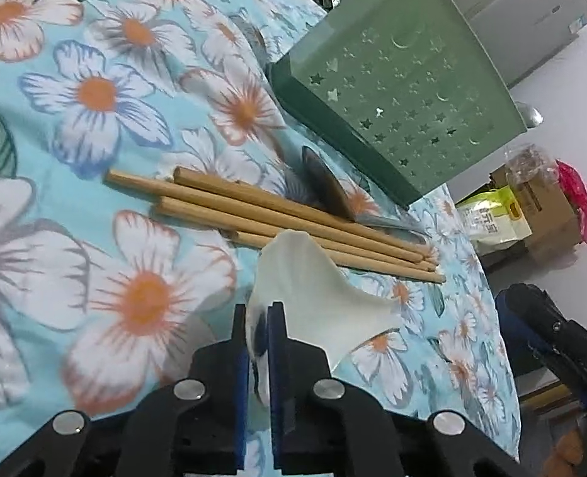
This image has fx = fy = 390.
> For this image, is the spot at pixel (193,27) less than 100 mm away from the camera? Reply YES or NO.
NO.
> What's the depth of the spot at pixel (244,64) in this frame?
It's roughly 210 mm from the lens.
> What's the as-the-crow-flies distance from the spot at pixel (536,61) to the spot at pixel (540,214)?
Approximately 1096 mm.
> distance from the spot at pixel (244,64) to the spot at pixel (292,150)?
Straight line: 59 mm.
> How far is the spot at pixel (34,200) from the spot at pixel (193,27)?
~148 mm
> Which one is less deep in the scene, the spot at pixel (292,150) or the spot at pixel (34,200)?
The spot at pixel (34,200) is closest.
